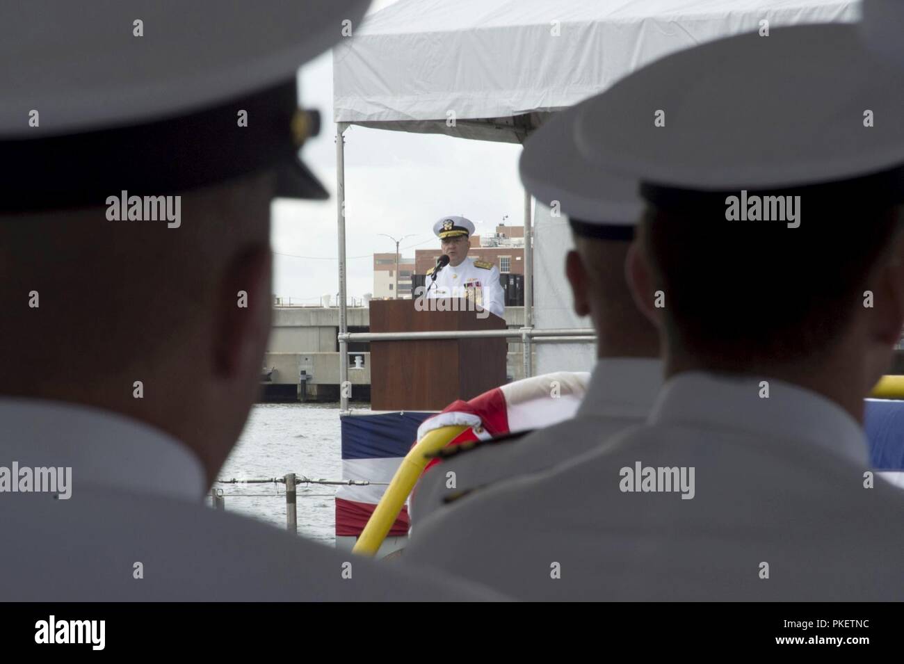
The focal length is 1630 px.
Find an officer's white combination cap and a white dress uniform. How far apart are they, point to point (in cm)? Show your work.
Officer's white combination cap: at (577, 181), depth ≈ 228.9 cm
White dress uniform: at (551, 443), depth ≈ 241.6 cm
Difference in the image plane ≈ 37.7 cm
Depth difference = 241.6 − 228.9 = 12.7 cm
Total distance = √(difference in the image plane² + depth difference²) = √(37.7² + 12.7²) = 39.8 cm
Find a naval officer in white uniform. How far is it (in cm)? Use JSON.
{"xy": [593, 296], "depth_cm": 234.1}
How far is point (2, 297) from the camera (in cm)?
193.6
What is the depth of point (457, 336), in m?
2.463
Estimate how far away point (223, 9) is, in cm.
200.1
